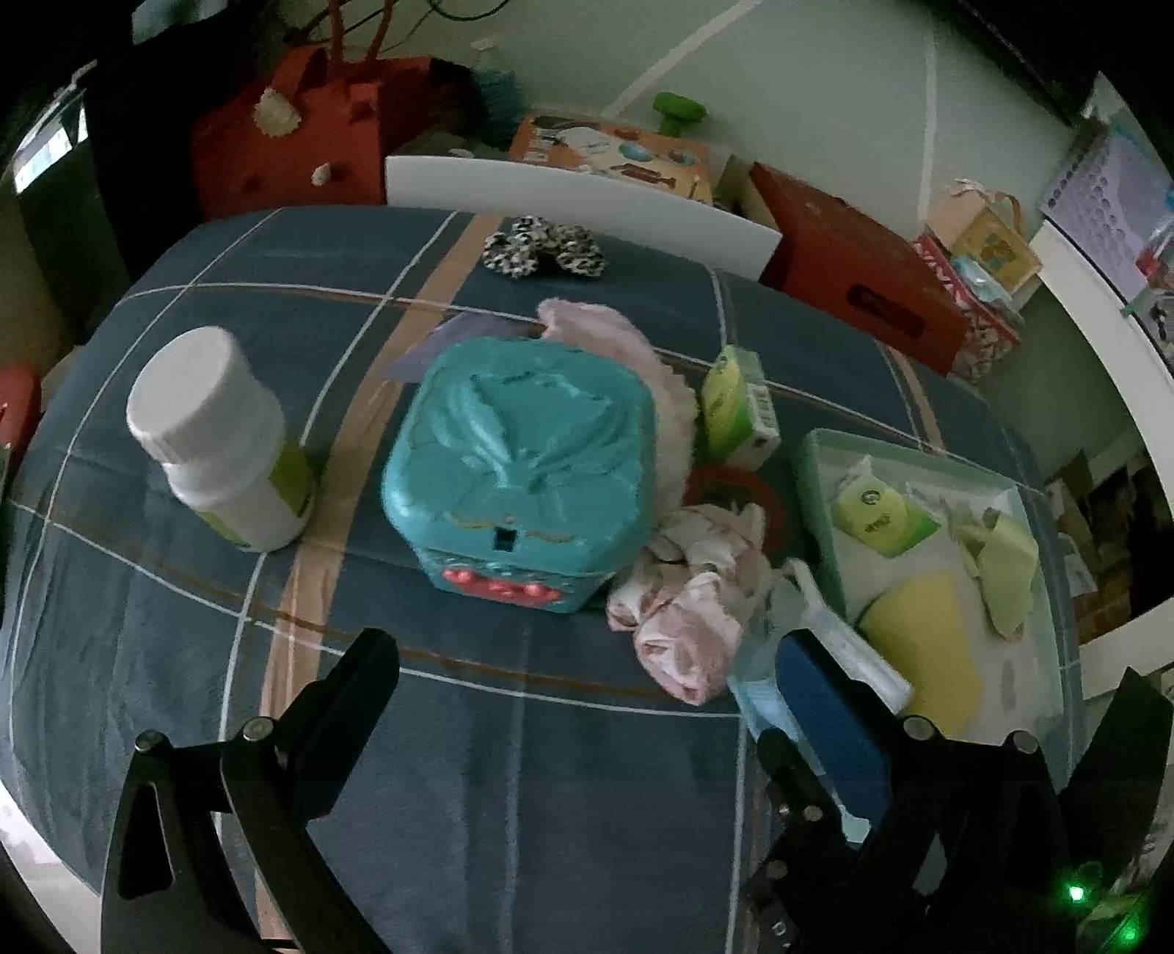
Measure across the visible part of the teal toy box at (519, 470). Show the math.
Physical size ≈ 8.2 cm
Endpoints: (393, 446), (656, 496)
Size in pixels = √((656 − 393)² + (496 − 446)²) = 268 px
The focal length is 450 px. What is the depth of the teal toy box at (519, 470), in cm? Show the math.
Distance = focal length × physical size / size in pixels = 450 × 8.2 / 268 = 13.8 cm
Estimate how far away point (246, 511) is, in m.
0.143
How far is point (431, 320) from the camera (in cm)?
25.8
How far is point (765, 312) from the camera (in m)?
0.344
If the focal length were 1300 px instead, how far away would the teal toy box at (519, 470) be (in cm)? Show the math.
Distance = focal length × physical size / size in pixels = 1300 × 8.2 / 268 = 39.8 cm
